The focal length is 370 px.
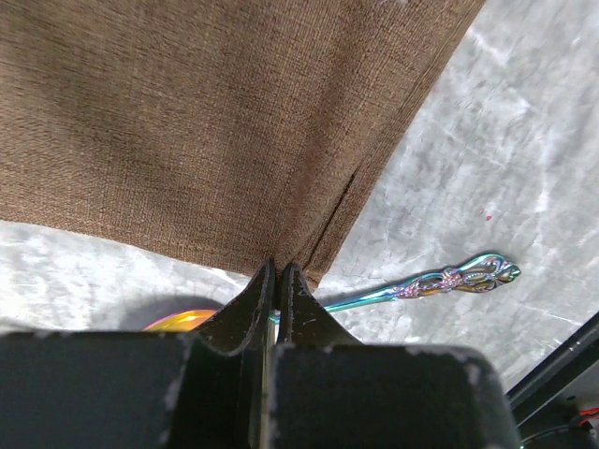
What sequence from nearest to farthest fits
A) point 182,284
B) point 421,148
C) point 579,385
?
point 421,148
point 182,284
point 579,385

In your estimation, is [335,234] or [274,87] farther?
[335,234]

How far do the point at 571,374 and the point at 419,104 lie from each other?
228 mm

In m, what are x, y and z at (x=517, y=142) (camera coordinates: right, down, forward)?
(0.087, -0.033, 0.143)

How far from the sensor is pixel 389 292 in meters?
0.18

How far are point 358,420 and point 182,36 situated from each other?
0.376 ft

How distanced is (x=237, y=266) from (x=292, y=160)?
0.05 meters

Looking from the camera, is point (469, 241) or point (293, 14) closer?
point (293, 14)

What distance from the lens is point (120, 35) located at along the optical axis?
0.11 metres

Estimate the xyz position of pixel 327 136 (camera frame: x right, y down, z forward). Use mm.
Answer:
(10, -32, 128)

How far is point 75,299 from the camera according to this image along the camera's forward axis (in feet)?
0.53

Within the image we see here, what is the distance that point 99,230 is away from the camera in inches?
5.54

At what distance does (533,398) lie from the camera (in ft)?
0.85

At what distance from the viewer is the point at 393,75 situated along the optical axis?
0.388ft

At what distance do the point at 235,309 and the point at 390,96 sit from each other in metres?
0.09

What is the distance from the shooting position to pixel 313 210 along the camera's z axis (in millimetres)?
142

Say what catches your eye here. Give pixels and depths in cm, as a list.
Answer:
- spoon (441, 280): 17.9 cm

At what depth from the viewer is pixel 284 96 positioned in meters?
0.12
